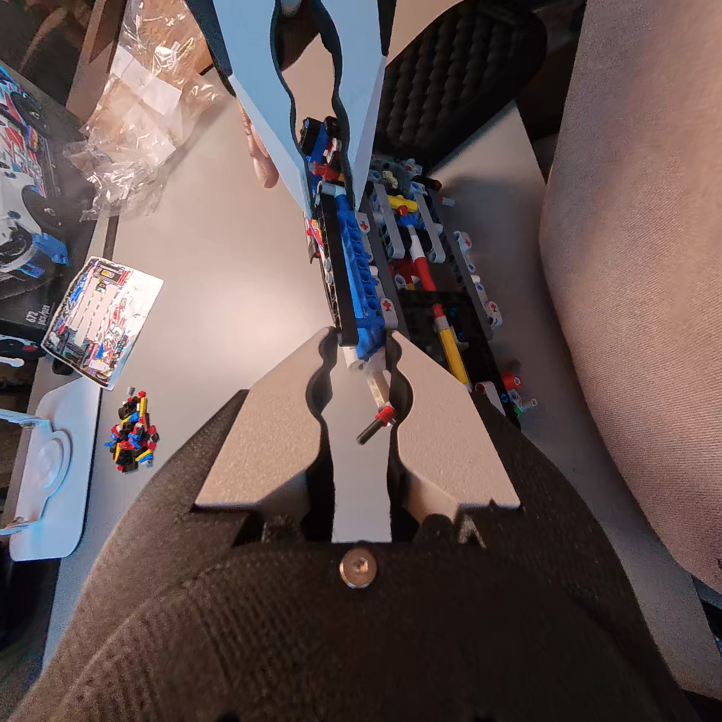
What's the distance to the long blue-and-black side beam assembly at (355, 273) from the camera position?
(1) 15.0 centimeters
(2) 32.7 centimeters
(1)

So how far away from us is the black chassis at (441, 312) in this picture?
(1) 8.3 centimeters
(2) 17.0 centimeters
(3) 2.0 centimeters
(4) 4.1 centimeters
(2)

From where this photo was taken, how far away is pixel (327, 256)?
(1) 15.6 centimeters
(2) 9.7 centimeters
(1)

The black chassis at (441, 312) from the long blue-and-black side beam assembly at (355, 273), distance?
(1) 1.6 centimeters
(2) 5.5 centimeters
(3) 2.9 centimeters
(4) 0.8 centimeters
(2)

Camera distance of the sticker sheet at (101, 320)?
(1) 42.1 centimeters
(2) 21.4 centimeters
(1)

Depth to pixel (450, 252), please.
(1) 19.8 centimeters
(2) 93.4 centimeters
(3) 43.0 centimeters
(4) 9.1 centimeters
(1)

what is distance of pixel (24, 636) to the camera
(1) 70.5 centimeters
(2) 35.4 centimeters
(2)

